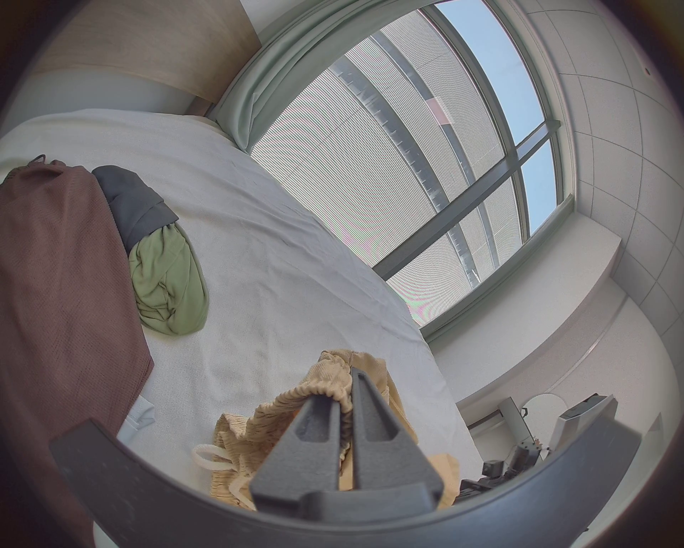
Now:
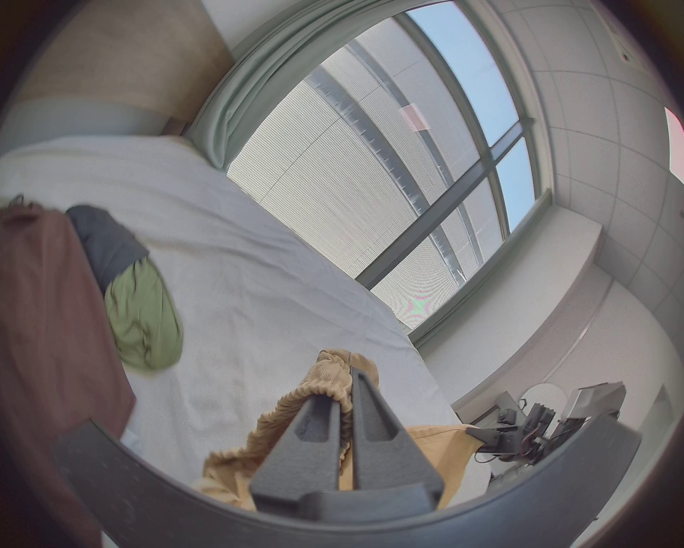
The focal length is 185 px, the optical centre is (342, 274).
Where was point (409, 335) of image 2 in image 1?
[421, 330]
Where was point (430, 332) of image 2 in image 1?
[440, 330]
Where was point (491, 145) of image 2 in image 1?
[516, 143]
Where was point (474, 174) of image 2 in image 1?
[497, 173]
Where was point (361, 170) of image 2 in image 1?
[384, 160]
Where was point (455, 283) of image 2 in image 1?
[469, 284]
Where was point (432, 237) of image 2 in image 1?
[449, 234]
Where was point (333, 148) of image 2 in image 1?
[357, 137]
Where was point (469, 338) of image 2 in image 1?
[478, 339]
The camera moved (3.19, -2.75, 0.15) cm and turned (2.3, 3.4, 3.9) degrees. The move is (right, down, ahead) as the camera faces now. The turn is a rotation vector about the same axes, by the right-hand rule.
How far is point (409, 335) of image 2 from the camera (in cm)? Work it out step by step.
In image 1: (421, 330)
Lens distortion: small
Without the rotation = (421, 330) rotated by (-2.3, -3.4, -3.9) degrees = (413, 332)
Shift in x = 413 - 409 = 4 px, too small to triangulate
Depth ~ 193.7 cm
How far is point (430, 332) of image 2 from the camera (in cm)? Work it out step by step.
In image 1: (440, 330)
Lens distortion: too large to triangulate
Depth ~ 188.3 cm
